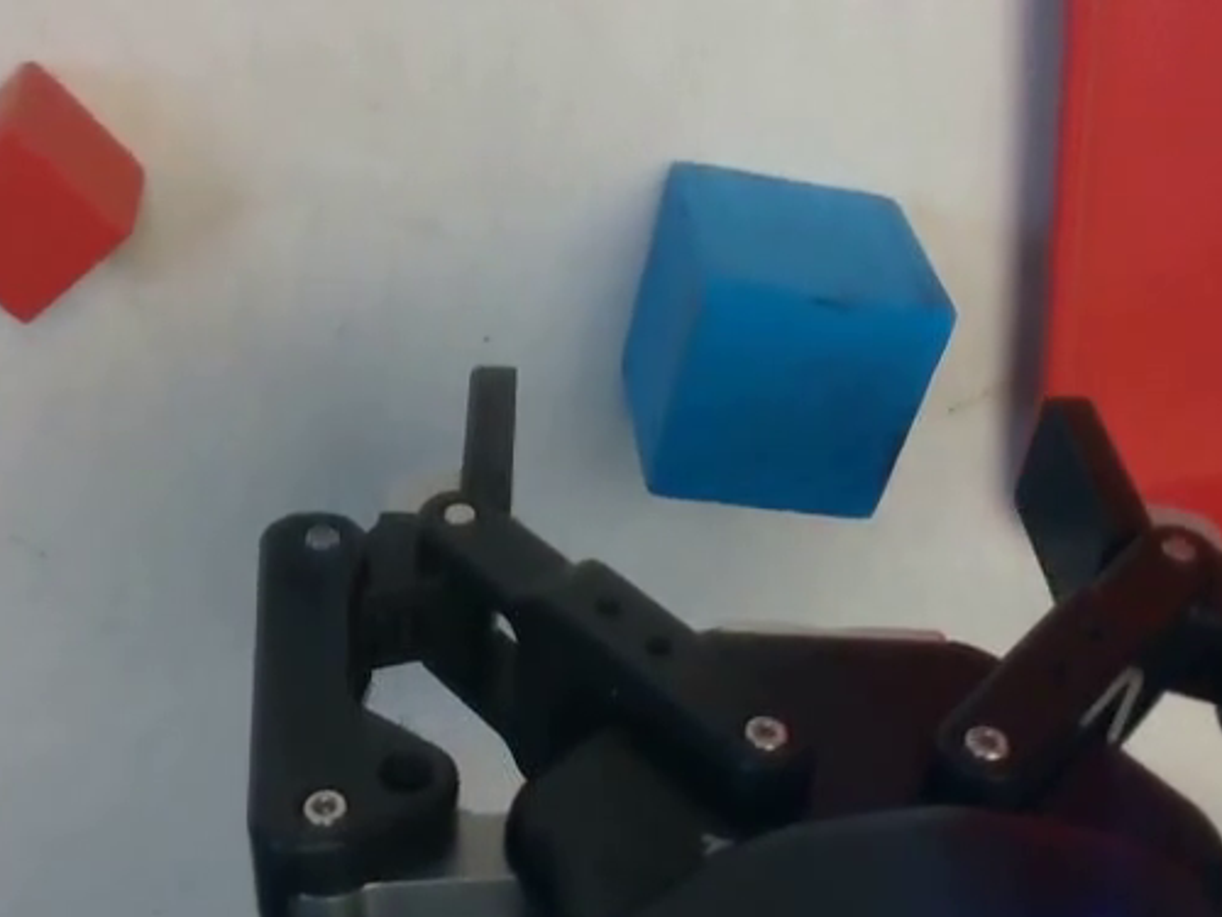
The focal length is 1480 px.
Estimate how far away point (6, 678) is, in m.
0.377
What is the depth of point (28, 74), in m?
0.276
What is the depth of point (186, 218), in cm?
30.3
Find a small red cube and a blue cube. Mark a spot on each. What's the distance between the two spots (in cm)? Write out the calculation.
Small red cube: pixel (23, 191), depth: about 26.6 cm
Blue cube: pixel (785, 336), depth: about 27.1 cm
Gap in the image plane: about 13.8 cm
Depth gap = 27.1 - 26.6 = 0.5 cm
Distance = sqrt(gap in the image plane^2 + depth gap^2) = sqrt(13.8^2 + 0.5^2) = 13.8 cm
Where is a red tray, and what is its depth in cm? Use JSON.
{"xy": [1196, 243], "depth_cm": 32.2}
